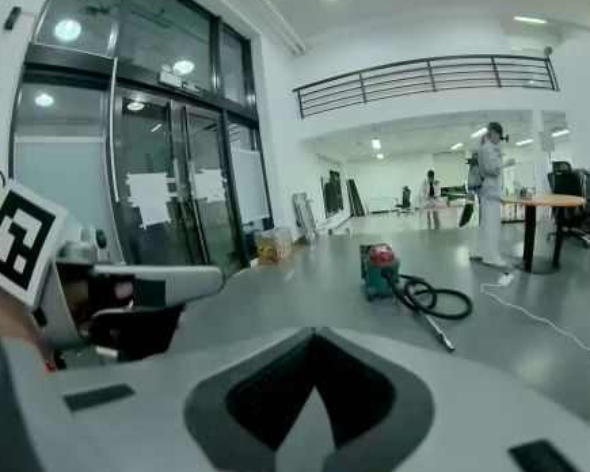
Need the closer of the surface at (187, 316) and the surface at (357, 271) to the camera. surface at (187, 316)
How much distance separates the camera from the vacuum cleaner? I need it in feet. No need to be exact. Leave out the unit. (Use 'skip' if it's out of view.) 5
